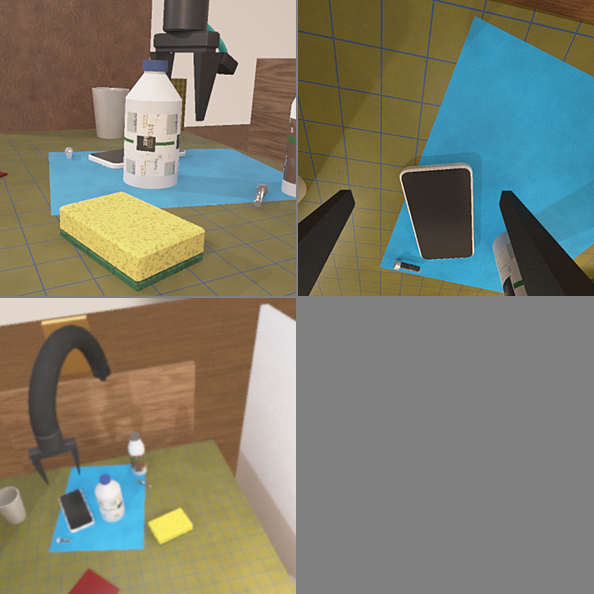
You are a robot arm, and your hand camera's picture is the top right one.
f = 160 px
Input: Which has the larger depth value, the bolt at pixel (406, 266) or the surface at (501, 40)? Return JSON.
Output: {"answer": "bolt at pixel (406, 266)"}
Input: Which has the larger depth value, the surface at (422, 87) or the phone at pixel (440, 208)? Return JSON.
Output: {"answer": "phone at pixel (440, 208)"}
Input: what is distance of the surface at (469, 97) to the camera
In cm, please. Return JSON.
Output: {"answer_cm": 13.4}
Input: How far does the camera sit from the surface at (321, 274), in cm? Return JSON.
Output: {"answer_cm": 25.5}
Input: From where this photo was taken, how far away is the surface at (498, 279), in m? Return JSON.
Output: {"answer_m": 0.263}
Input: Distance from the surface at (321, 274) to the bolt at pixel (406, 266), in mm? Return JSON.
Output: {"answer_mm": 144}
